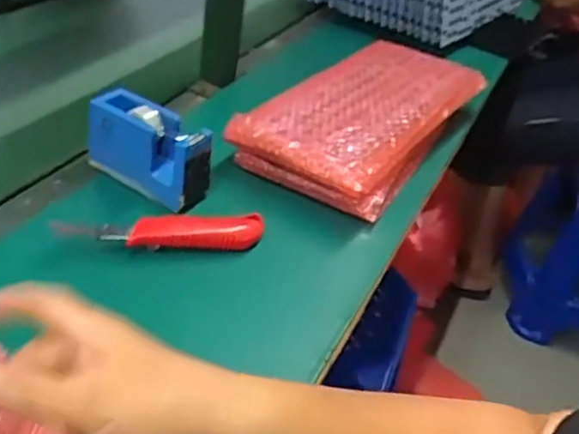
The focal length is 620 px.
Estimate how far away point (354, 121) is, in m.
0.73
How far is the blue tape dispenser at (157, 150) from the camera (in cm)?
62.6
